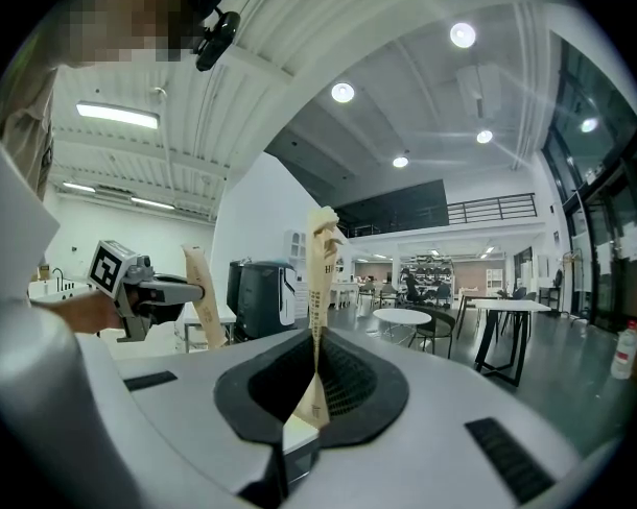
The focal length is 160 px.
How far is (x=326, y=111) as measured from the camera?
4249 mm

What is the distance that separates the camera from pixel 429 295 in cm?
491.9

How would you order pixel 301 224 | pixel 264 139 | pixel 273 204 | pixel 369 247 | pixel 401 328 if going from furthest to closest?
pixel 369 247 → pixel 301 224 → pixel 273 204 → pixel 401 328 → pixel 264 139

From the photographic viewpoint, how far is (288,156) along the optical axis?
6.445 m

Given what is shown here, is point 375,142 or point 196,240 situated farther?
point 375,142

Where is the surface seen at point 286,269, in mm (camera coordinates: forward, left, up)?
(2083, 427, -204)

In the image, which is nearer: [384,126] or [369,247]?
[384,126]

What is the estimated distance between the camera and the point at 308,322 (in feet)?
9.588

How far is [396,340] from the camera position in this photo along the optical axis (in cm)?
216.9

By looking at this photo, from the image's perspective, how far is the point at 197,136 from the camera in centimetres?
150.3

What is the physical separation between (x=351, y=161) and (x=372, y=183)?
144.7 centimetres

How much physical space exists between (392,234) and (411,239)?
0.845 meters

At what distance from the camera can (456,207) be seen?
4500mm

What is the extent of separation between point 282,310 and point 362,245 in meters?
5.797

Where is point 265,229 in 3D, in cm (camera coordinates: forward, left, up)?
(324.3, 112.7, 52.4)

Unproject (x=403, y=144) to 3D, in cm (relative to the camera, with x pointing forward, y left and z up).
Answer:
(510.2, -343.5, 444.1)

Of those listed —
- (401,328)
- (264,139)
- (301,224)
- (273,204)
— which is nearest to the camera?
(264,139)

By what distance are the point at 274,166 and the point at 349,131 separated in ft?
12.430

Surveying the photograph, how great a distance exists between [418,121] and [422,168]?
196.1 cm

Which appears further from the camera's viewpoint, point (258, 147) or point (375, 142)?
point (375, 142)

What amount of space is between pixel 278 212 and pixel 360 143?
4.922 meters

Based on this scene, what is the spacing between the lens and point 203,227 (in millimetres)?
4449

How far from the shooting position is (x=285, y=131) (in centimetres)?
507.2
